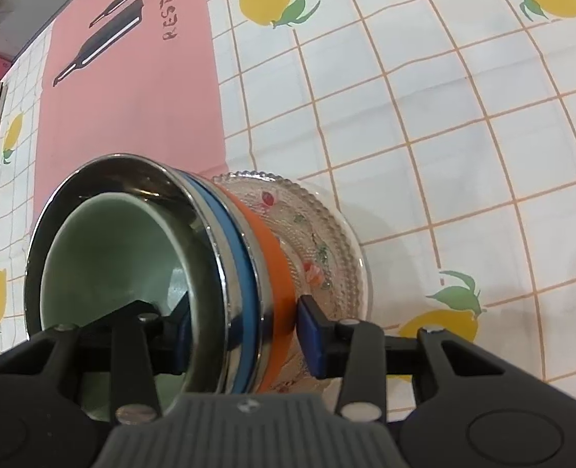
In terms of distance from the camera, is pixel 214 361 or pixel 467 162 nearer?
pixel 214 361

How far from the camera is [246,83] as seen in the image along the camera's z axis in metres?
0.26

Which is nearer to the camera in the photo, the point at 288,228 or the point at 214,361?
the point at 214,361

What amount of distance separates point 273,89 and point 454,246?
0.16 meters

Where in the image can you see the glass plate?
(327, 246)

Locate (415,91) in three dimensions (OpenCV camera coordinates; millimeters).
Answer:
(76, -82, 206)

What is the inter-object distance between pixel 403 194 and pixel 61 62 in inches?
18.05

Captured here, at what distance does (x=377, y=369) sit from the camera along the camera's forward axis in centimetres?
7.6

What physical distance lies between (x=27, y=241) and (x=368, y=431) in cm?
46.3

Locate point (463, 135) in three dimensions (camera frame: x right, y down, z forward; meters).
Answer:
(0.097, -0.052, 0.192)

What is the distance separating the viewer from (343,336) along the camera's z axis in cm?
10.2

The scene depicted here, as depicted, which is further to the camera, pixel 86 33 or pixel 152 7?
pixel 86 33

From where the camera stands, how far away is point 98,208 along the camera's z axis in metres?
0.14

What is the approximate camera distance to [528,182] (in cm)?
17.3

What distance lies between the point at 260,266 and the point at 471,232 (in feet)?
0.41

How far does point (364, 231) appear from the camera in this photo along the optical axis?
21.3 cm

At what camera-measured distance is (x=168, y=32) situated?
1.015ft

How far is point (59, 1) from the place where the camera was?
1272 millimetres
